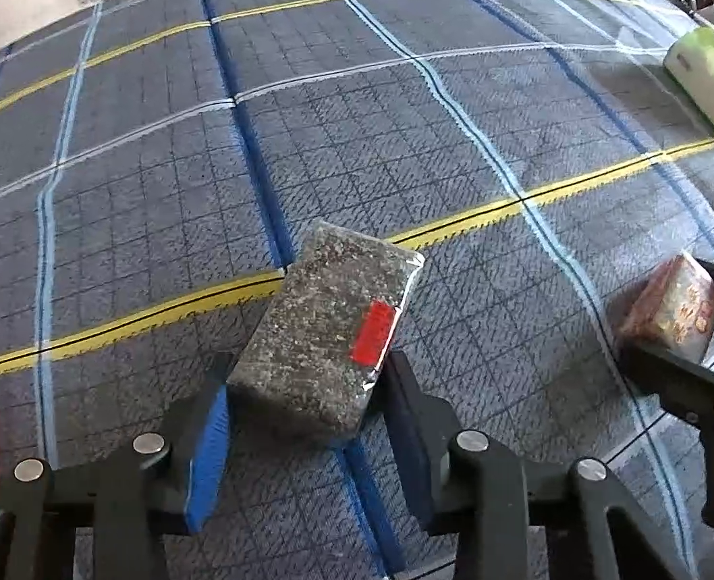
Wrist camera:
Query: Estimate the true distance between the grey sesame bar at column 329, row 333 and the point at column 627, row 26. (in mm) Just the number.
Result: 420
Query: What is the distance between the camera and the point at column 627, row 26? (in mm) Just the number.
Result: 282
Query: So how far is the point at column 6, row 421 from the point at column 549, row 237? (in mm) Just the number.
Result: 229
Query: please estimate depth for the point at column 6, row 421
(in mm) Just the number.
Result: 111
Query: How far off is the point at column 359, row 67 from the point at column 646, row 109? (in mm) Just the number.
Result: 197
